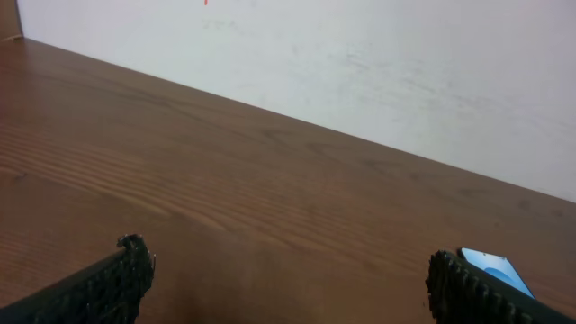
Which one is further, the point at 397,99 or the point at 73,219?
the point at 397,99

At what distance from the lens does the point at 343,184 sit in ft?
1.506

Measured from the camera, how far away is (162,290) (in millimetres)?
243

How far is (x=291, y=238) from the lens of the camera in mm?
333

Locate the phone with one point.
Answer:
(494, 268)

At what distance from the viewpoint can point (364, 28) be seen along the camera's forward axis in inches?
20.33

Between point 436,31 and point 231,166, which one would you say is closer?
point 231,166

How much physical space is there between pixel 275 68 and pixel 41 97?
0.373 m

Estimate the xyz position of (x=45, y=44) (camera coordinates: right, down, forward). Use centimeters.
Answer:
(-48.2, -23.2, 56.9)

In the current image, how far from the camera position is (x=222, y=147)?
447 mm

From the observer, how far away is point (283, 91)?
0.583m

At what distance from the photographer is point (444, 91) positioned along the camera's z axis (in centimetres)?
56.1

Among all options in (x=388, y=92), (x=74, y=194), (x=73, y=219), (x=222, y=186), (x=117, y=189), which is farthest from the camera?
(x=388, y=92)

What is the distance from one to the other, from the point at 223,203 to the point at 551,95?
636 millimetres

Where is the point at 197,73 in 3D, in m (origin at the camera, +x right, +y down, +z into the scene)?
(-0.184, -0.177, 0.578)

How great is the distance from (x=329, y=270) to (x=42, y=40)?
68.5 cm

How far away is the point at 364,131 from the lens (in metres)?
0.615

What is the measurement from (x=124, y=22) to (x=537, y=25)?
73.3 centimetres
